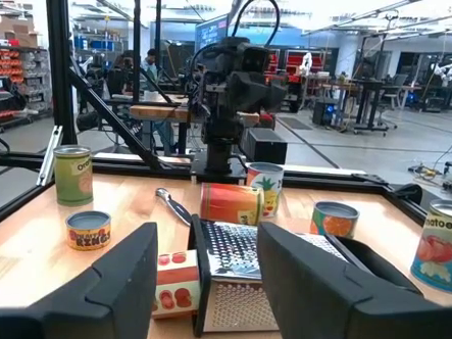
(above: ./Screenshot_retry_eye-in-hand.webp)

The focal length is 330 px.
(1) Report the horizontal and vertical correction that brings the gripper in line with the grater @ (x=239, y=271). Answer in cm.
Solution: 4 to the right, 13 down
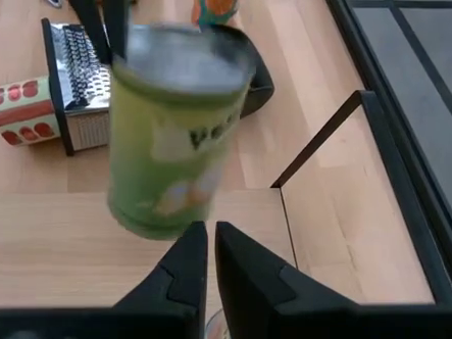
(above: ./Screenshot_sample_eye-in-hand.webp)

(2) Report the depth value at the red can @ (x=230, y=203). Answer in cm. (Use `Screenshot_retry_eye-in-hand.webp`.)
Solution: 53
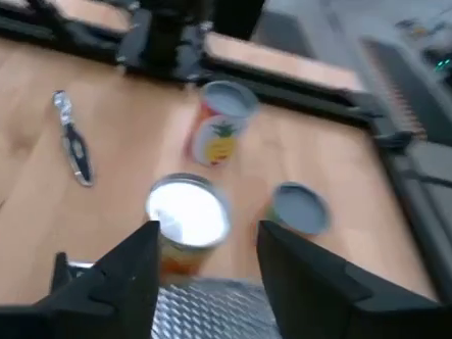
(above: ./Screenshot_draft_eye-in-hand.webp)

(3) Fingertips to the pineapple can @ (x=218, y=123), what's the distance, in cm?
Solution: 27
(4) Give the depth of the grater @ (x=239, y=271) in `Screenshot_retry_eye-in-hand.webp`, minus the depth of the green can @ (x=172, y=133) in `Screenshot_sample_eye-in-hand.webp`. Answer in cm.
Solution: 17
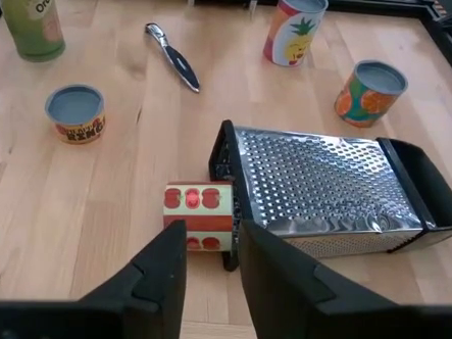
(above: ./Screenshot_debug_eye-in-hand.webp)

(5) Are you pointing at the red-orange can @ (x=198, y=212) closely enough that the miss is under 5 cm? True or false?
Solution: false
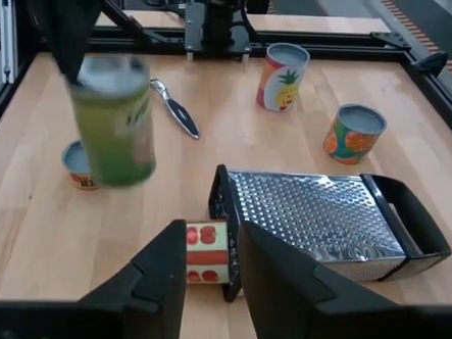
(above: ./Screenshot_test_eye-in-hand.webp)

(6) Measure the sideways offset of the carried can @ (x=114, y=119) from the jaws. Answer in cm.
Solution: 6 to the left
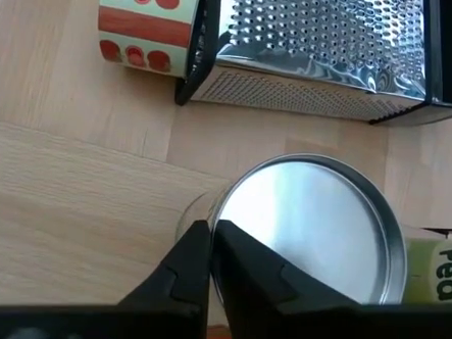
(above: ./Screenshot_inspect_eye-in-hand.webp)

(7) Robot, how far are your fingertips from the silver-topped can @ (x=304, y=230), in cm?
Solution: 3
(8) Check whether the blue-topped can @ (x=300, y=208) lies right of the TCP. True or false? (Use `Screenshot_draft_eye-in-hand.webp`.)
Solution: true
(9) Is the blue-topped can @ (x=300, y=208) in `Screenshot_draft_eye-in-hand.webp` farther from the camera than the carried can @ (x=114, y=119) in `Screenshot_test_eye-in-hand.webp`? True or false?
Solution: true
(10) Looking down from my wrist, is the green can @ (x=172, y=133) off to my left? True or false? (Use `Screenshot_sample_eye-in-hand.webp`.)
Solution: true
